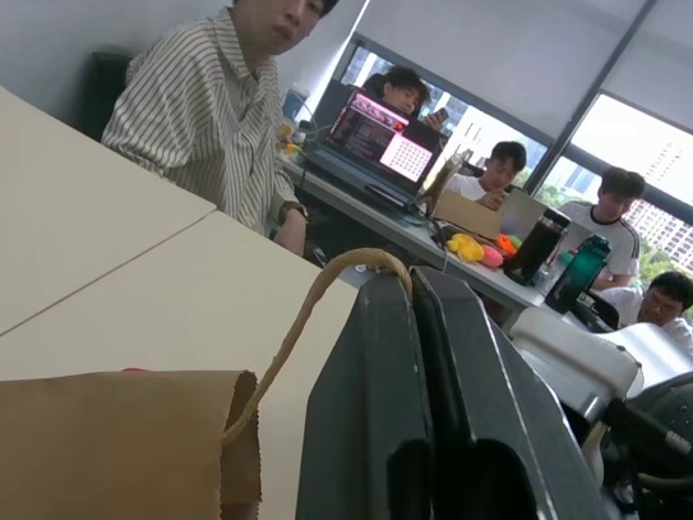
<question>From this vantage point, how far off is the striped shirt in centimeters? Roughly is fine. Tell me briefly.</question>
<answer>The depth is 88 centimeters.</answer>
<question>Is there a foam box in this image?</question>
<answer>No.</answer>
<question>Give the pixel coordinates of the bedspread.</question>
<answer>No bedspread in view, so I can't say.</answer>
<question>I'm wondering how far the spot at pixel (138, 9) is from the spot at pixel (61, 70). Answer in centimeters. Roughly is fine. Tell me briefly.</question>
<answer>Approximately 19 centimeters.</answer>
